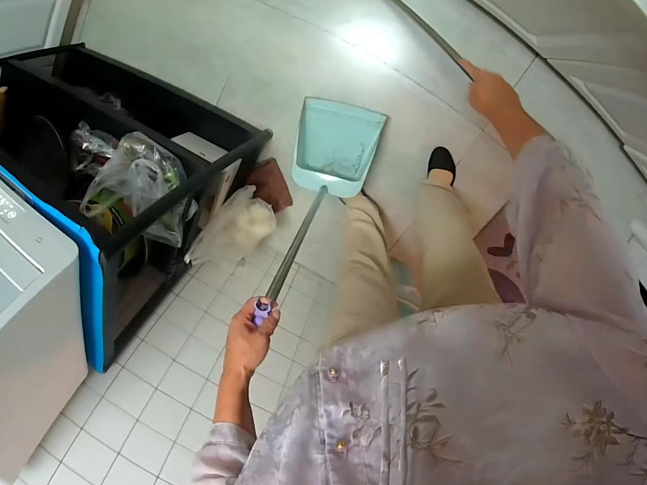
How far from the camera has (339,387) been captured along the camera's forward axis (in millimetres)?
282

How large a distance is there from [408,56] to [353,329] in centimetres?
82.4

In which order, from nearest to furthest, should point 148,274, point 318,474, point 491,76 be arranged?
point 318,474
point 491,76
point 148,274

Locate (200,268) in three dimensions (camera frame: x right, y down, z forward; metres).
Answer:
(-0.408, 0.083, 1.109)

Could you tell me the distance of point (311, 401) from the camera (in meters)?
0.271

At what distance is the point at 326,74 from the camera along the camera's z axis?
40.55 inches

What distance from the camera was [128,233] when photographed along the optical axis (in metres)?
0.527

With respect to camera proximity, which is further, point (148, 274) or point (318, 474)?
point (148, 274)

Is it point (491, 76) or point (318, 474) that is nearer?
point (318, 474)

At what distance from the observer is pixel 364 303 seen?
73.8 cm

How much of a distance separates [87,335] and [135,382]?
0.744ft

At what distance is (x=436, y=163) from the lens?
1.072m

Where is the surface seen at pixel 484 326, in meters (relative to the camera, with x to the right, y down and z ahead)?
(0.131, 0.067, 0.256)

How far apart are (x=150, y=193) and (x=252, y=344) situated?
1.420 ft

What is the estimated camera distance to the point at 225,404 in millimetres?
416

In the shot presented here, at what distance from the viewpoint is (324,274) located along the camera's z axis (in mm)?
1396

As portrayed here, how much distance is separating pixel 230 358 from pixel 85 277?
0.926 ft

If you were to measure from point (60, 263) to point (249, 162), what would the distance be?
31.01 inches

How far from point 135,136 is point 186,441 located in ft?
2.382

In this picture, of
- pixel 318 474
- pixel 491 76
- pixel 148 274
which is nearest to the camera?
pixel 318 474

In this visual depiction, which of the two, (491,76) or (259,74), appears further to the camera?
(259,74)

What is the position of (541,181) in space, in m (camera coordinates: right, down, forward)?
(0.220, -0.065, 0.300)

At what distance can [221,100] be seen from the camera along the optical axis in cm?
109.6
